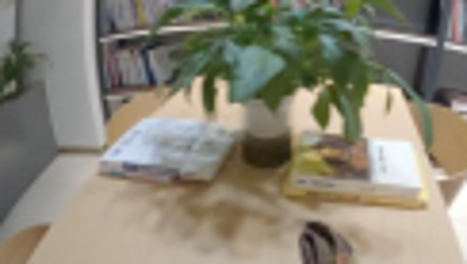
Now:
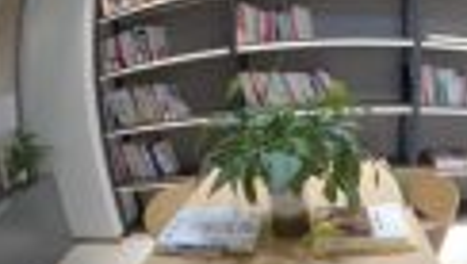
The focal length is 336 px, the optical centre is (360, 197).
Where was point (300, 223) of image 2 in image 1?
[278, 150]
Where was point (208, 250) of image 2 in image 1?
[156, 173]
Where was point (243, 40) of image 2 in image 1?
out of view
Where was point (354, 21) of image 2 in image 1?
out of view
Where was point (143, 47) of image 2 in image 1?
out of view
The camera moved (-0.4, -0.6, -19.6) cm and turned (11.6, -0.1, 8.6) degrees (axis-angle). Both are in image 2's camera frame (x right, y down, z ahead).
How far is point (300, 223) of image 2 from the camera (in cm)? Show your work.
Match in image 1: (278, 150)
Lens distortion: small
Without the rotation = (278, 150) rotated by (-11.6, 0.1, -8.6) degrees = (278, 231)
Parallax in x = 278 - 300 = -22 px
Pixels from centre = 278 - 360 = -82 px
Depth = (focal length * move right - pixels from centre * move ahead) / parallax = (336 * (-0.4) - (-82) * (-19.6)) / (-22) = (-134.4 - 1607.2) / (-22) = -1741.6 / (-22) = 79.2 cm
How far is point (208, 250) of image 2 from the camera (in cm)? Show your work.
Match in image 1: (156, 173)
Lens distortion: too large to triangulate
Estimated depth: about 68.9 cm
